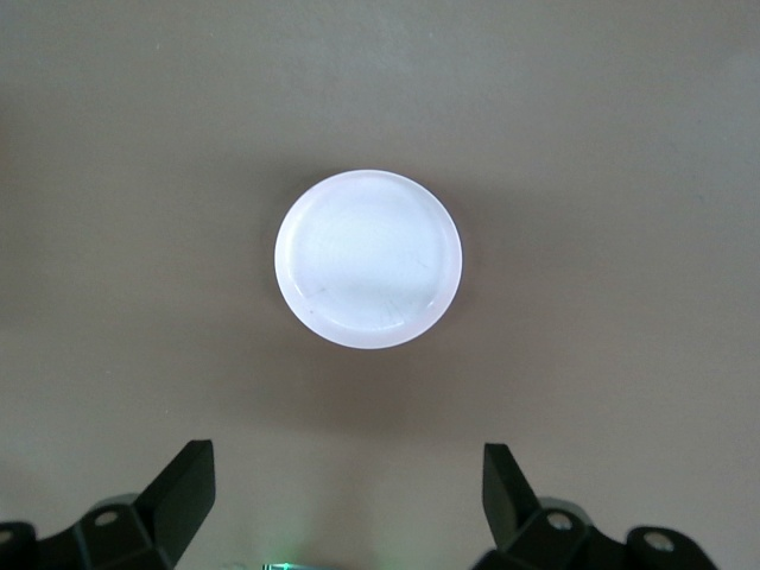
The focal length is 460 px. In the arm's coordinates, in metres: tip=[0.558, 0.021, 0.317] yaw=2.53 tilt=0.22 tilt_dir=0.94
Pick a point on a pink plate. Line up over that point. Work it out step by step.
Pink plate: at (368, 259)
Spot straight below the gripper: (369, 243)
Offset right in the picture ≈ -0.002 m
Offset up in the picture ≈ -0.017 m
Picture right, in the arm's axes = (cos(yaw), sin(yaw)) = (cos(2.53), sin(2.53)) = (-0.819, 0.574)
Picture up, in the arm's axes = (-sin(yaw), cos(yaw)) = (-0.574, -0.819)
Move = offset right × picture right + offset up × picture up = -0.002 × (-0.819, 0.574) + (-0.017) × (-0.574, -0.819) = (0.011, 0.013) m
New position = tip + move = (0.558, 0.021) + (0.011, 0.013) = (0.569, 0.034) m
Length of the move = √(0.011² + 0.013²) = 0.017 m
Already lined up (within 0.02 m)? 0.017 < 0.02, so yes
